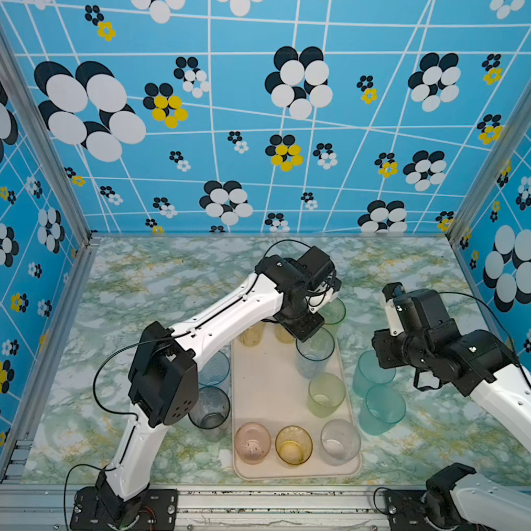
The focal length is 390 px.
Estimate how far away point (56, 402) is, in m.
0.90
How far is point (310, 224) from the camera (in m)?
1.24
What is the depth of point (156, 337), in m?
0.52
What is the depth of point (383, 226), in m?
1.25
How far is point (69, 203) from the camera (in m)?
1.14
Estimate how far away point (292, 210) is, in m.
1.21
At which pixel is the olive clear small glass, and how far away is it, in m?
(294, 446), 0.826 m
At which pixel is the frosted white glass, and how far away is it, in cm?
(339, 443), 82.4 cm
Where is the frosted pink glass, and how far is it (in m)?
(252, 441), 0.831 m
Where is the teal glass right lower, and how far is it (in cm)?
(385, 407), 82.8 cm
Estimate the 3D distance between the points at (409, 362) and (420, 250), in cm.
64.7
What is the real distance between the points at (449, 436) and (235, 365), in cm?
49.8
